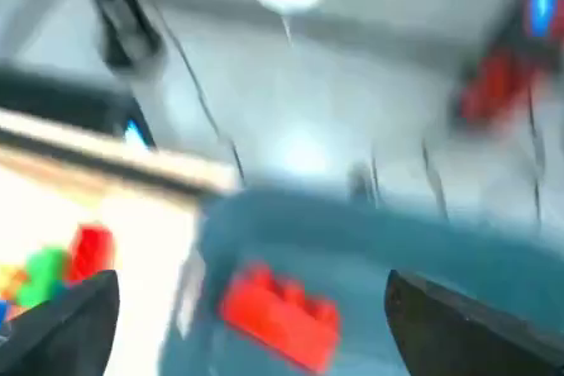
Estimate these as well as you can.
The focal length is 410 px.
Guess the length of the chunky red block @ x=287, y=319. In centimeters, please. 9.8 cm
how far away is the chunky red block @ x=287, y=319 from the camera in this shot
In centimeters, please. 33.7 cm
